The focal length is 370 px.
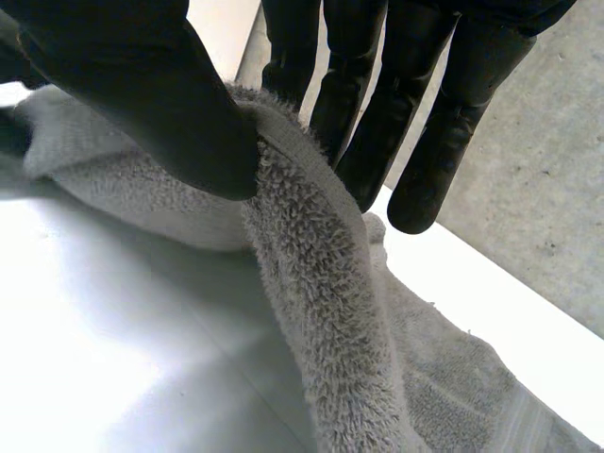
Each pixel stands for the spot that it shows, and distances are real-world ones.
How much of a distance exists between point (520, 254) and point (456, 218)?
119 millimetres

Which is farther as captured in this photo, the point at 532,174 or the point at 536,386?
the point at 532,174

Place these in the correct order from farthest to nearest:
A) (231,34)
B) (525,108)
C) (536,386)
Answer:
(231,34) → (525,108) → (536,386)

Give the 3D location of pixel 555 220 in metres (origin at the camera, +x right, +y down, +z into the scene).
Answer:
(0.406, -0.005, 0.583)

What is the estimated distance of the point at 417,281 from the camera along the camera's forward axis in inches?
19.73

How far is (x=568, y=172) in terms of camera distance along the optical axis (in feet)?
1.847

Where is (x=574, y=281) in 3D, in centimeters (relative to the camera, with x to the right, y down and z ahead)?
(43.3, 9.2, 57.9)

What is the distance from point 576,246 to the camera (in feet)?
1.875

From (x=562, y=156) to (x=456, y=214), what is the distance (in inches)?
7.20

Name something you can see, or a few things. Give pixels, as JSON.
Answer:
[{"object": "towel", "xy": [322, 303]}]

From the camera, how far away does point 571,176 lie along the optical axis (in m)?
0.561

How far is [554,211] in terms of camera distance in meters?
0.582

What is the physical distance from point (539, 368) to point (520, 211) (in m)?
0.264

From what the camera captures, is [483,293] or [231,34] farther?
[231,34]

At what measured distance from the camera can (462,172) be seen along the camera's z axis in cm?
65.7

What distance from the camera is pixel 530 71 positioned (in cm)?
57.2

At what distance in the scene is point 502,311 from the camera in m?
0.522

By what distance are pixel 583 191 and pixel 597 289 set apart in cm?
15.2
